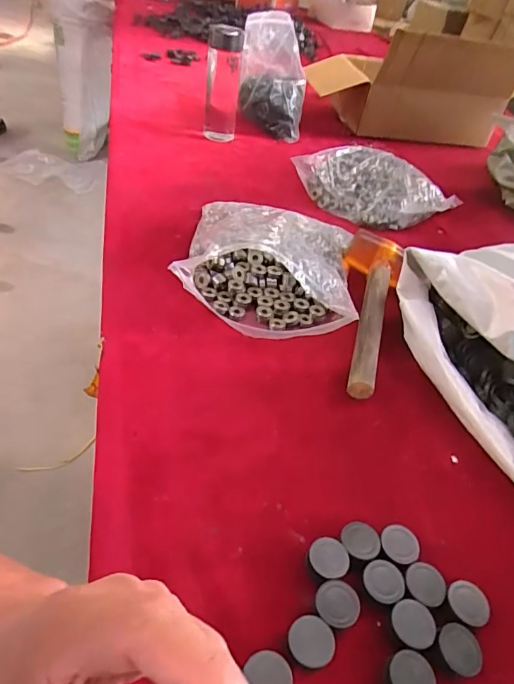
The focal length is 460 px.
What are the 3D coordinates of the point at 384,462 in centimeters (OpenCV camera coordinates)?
(12.9, 12.3, 46.1)

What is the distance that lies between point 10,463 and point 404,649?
1.048 meters

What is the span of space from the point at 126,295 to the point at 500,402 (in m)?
0.457

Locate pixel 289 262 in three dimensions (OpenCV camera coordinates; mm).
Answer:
(37, -92, 535)

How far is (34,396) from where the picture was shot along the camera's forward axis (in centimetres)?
123.4

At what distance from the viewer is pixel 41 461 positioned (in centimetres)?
110.3

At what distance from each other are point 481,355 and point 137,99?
3.078ft

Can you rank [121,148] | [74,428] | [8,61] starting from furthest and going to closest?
[8,61], [74,428], [121,148]

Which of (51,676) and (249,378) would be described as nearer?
(51,676)

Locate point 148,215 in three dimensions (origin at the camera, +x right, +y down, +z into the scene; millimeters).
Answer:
(-178, -205, 750)

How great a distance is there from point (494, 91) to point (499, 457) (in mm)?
934

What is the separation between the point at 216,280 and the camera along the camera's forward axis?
61.5cm

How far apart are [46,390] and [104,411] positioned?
901 millimetres

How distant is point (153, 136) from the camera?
0.963 meters

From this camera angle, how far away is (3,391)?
1.233 m

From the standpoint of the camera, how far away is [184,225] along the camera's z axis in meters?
0.744

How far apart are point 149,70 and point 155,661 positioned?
1475 millimetres

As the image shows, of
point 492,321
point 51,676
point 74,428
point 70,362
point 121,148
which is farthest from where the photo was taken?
point 70,362

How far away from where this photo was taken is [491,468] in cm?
45.8

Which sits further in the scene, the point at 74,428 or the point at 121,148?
the point at 74,428

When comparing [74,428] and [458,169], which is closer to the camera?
[458,169]

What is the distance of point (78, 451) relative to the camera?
112.7cm

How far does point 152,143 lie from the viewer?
941 millimetres
